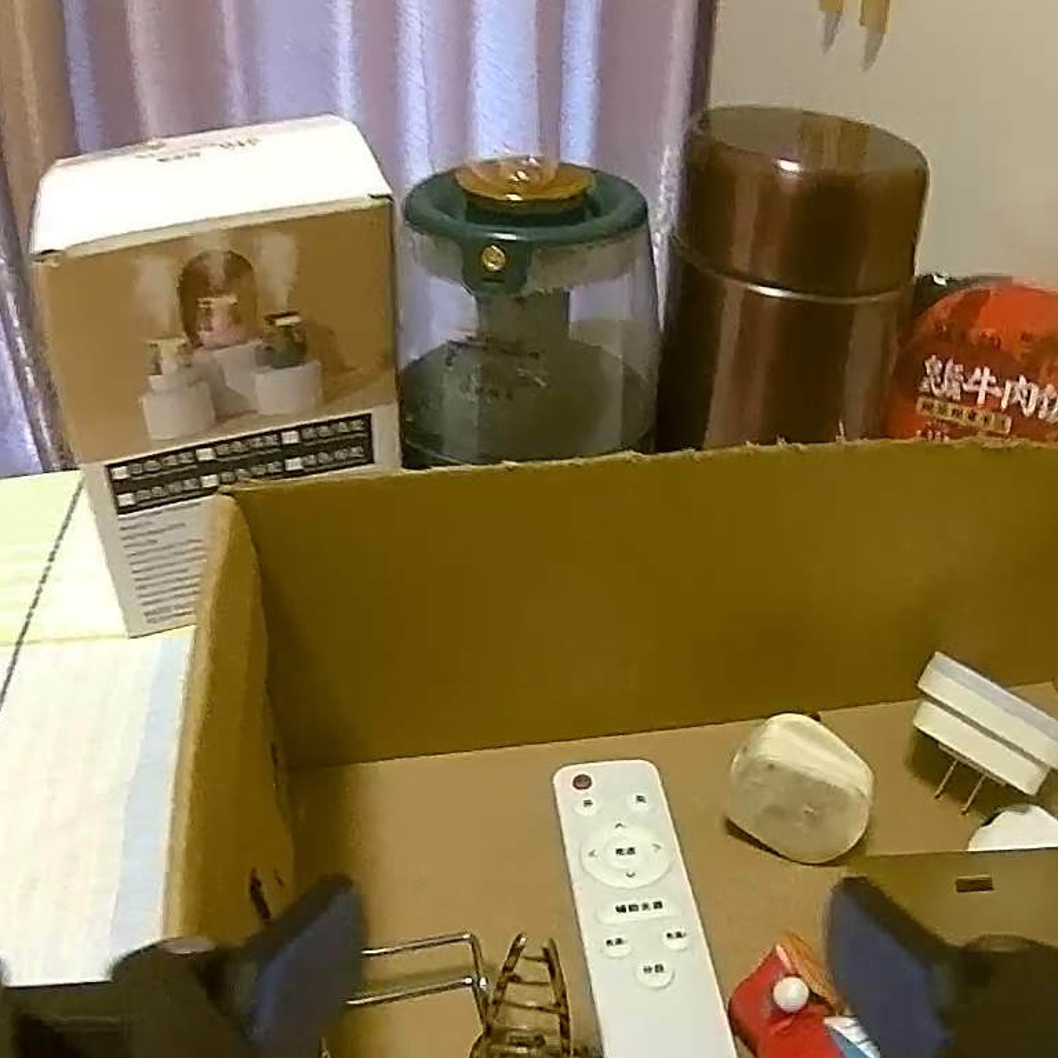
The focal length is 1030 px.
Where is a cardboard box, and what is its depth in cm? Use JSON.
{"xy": [415, 643], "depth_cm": 33.7}
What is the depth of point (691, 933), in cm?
31.3
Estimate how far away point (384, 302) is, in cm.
36.2
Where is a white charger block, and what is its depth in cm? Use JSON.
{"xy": [799, 786], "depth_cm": 33.5}
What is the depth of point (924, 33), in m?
0.675
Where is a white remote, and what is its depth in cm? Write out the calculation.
Pixel: (661, 1010)
Edge pixels: (585, 957), (703, 935)
Size in the image = √((703 − 585)² + (957 − 935)²) = 120 px
Actual size ≈ 3.7 cm
Depth = focal length × actual size ÷ size in the image = 1030 × 3.7 ÷ 120 = 31.8 cm
